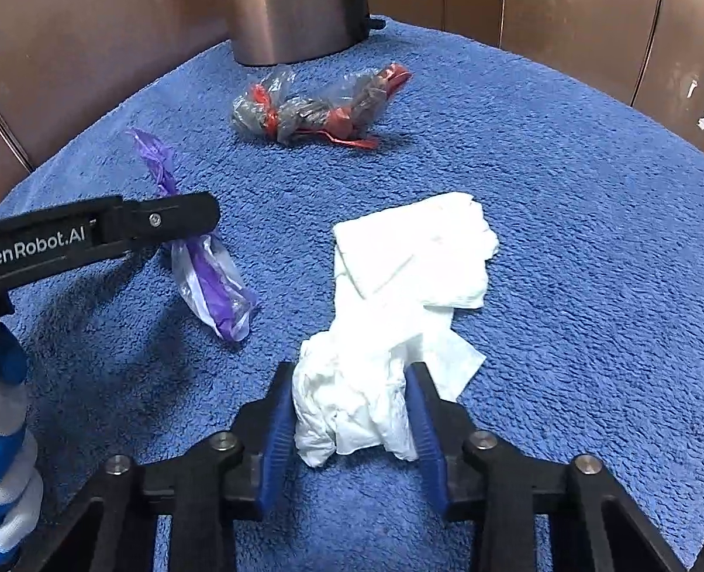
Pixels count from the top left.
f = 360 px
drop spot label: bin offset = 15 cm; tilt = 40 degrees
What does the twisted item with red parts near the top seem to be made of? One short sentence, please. It seems to be made of crumpled, see-through plastic wrapping.
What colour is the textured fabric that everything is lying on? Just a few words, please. Blue
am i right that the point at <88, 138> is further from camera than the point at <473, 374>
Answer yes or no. Yes.
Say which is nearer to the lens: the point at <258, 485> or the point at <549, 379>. The point at <258, 485>.
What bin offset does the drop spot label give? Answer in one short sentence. The bin offset is given as 15 cm.
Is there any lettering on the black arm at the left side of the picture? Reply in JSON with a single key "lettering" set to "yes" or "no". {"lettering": "yes"}
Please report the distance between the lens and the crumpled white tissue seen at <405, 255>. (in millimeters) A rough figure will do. 144 mm.
